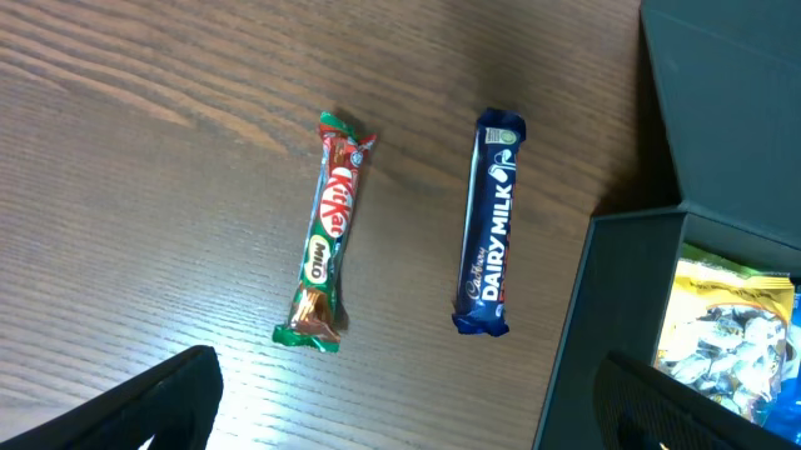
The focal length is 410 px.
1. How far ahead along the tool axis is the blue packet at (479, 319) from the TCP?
Around 5.2 in to go.
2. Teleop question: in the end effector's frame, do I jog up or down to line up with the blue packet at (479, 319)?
Go down.
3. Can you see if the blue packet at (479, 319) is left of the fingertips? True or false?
False
